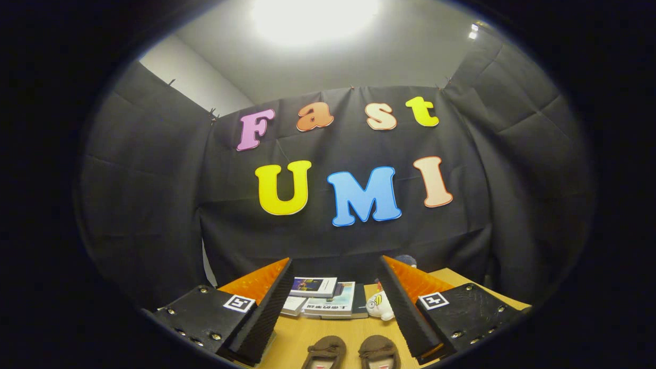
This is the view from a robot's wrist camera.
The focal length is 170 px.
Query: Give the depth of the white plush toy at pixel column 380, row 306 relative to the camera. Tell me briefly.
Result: Looks like 38.0 cm.
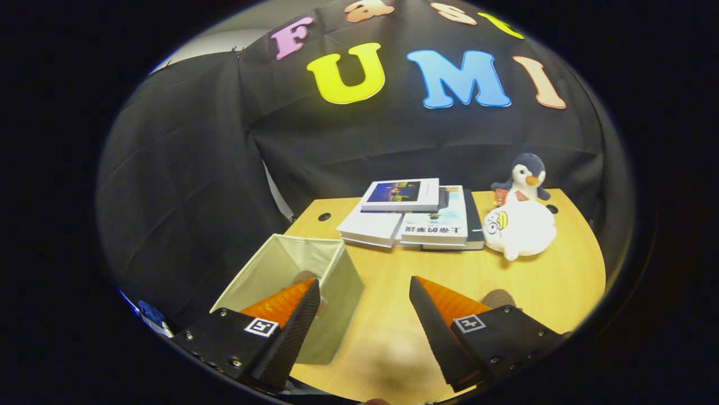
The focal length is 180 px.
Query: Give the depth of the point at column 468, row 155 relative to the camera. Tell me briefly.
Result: Looks like 61.7 cm.
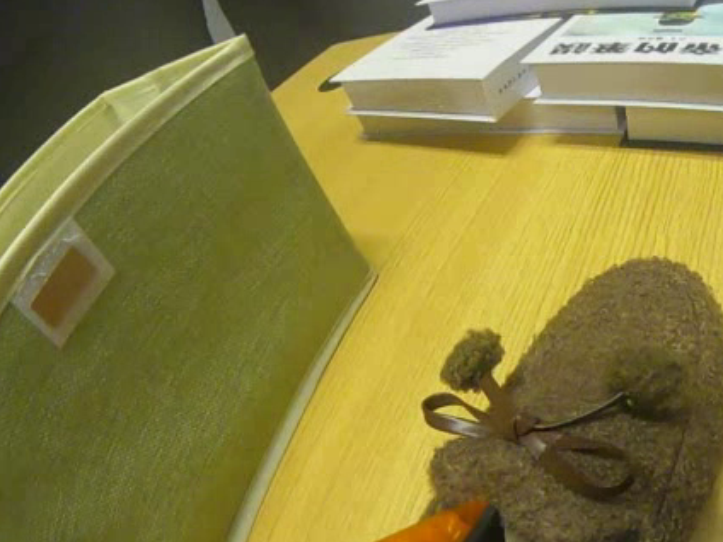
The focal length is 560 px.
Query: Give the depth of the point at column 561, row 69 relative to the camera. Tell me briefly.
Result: Looks like 29.9 cm.
